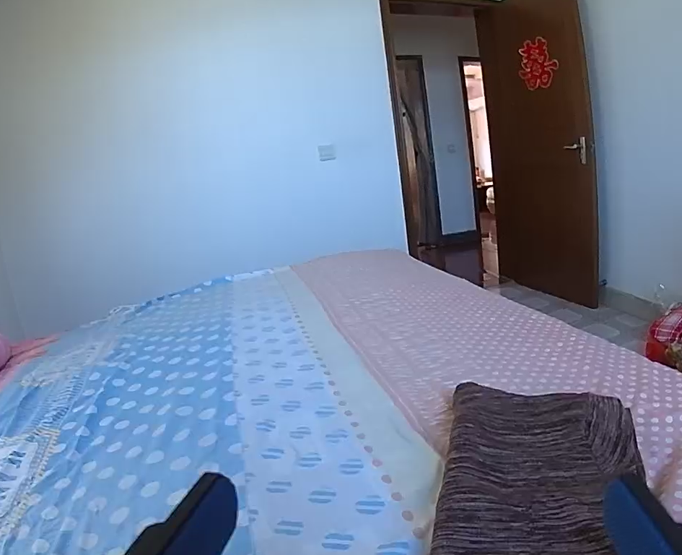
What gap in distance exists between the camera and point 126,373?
88.5 centimetres

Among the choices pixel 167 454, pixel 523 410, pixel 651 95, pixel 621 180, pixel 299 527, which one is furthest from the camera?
pixel 621 180

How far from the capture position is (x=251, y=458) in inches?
20.84

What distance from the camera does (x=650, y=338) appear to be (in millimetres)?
1560

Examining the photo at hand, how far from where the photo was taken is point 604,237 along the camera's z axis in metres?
2.212

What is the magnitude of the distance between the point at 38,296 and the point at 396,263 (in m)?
2.126

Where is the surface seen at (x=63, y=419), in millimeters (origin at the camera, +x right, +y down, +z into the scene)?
(-566, 246, 724)

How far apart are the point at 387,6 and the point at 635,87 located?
5.007 feet

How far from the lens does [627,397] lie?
478mm

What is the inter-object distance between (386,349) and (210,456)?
36.5 centimetres

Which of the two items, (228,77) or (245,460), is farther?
(228,77)

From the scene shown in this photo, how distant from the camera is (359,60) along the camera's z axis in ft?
8.009

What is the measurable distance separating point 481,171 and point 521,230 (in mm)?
2020

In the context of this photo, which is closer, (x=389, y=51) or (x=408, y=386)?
(x=408, y=386)

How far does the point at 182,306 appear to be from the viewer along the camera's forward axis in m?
1.372

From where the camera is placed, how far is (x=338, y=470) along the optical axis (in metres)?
0.480

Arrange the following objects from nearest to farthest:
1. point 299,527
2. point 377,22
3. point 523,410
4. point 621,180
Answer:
1. point 299,527
2. point 523,410
3. point 621,180
4. point 377,22

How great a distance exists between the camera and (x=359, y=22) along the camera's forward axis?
238.8 centimetres

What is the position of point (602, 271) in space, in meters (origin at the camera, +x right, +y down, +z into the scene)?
(1.511, -0.082, 2.273)

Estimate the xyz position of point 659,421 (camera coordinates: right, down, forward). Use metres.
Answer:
(0.383, 0.164, 0.414)

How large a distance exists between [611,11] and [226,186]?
2.309 meters

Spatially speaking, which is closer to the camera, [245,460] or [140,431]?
[245,460]

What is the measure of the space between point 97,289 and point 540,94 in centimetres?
281.2
